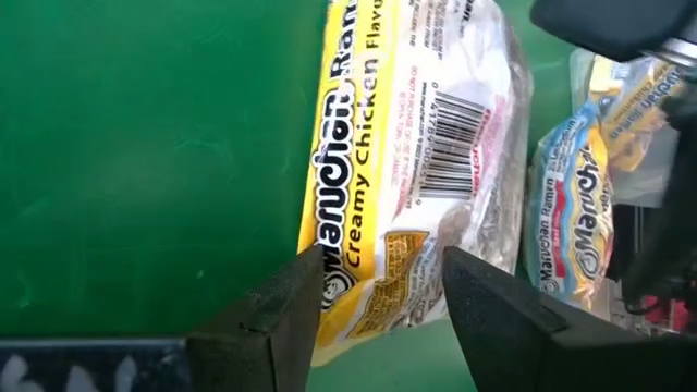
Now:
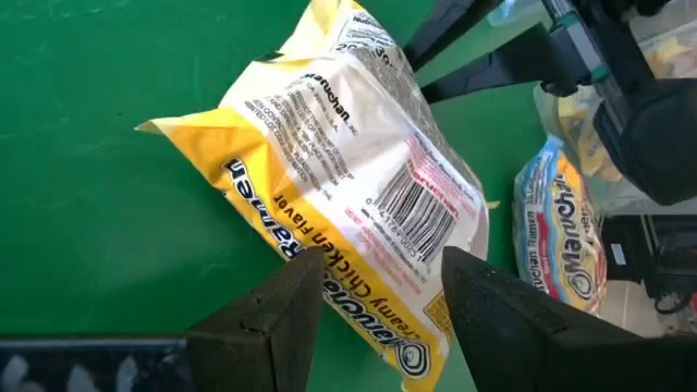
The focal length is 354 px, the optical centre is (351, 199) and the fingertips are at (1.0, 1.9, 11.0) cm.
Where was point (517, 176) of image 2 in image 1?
[542, 140]
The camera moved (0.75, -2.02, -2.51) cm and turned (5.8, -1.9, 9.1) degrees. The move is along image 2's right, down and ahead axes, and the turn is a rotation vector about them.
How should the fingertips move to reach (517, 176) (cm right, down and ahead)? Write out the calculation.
Same point in image 1: (542, 140)
Lens distortion: small
Without the rotation = (542, 140) rotated by (-5.8, 1.9, -9.1) degrees = (545, 145)
Shift in y = 145 - 176 = -31 px
Pixels from centre = 145 - 199 = -54 px
Depth = (focal length * move down - pixels from centre * move ahead) / shift = (354 * (-2.02) - (-54) * (-2.51)) / (-31) = (-715.08 - 135.54) / (-31) = -850.62 / (-31) = 27.4 cm
Right of the camera = (x - centre x) * depth / focal length = (517 - 351) * 27.4 / 354 = 12.8 cm
Down from the camera = (y - centre y) * depth / focal length = (176 - 199) * 27.4 / 354 = -1.8 cm
From the fingertips = (right, down, depth) - fingertips = (12.8, -1.8, 27.4) - (1.0, 1.9, 11.0) = (11.8, -3.7, 16.4) cm
Between the fingers? no
